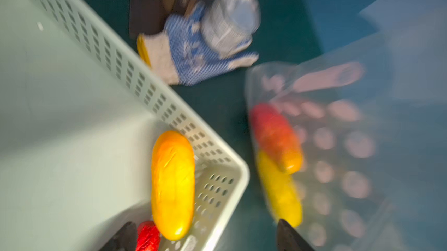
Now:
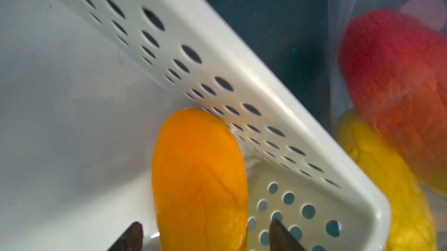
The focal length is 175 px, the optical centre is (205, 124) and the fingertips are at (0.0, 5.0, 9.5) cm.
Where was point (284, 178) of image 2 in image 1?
[216, 170]
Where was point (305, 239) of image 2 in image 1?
[221, 189]
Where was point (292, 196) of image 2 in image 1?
[219, 177]
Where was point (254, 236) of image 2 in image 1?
[201, 200]
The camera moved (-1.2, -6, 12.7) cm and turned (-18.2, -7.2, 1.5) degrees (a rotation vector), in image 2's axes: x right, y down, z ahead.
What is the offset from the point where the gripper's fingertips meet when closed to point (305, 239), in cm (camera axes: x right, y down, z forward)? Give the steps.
In image 1: (221, 189)
Lens distortion: small
With the camera's turn undone = (221, 189) rotated by (18.2, 7.2, -1.5) degrees = (243, 131)
Shift in y = 131 - 239 = -108 px
Pixels from centre = 131 - 124 = 7 px
Depth = (focal length · move down - pixels from centre · move ahead) / shift = (175 · (-6) - 7 · 12.7) / (-108) = (-1050 - 88.9) / (-108) = -1138.9 / (-108) = 10.5 cm
Right of the camera ≈ 6.0 cm
Down from the camera ≈ 6.4 cm
From the fingertips = (right, down, depth) - fingertips = (6.0, 6.4, 10.5) - (0.0, 5.0, 9.5) = (6.0, 1.4, 1.0) cm
Is that point where the fingertips would close? no
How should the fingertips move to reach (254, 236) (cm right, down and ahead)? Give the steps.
In image 1: (201, 200)
Lens distortion: small
With the camera's turn undone = (201, 200) rotated by (18.2, 7.2, -1.5) degrees = (224, 140)
Shift in y = 140 - 236 = -96 px
Pixels from centre = 140 - 124 = 16 px
Depth = (focal length · move down - pixels from centre · move ahead) / shift = (175 · (-6) - 16 · 12.7) / (-96) = (-1050 - 203.2) / (-96) = -1253.2 / (-96) = 13.1 cm
Right of the camera ≈ 3.6 cm
Down from the camera ≈ 7.8 cm
From the fingertips = (right, down, depth) - fingertips = (3.6, 7.8, 13.1) - (0.0, 5.0, 9.5) = (3.6, 2.8, 3.6) cm
Is that point where the fingertips would close? no
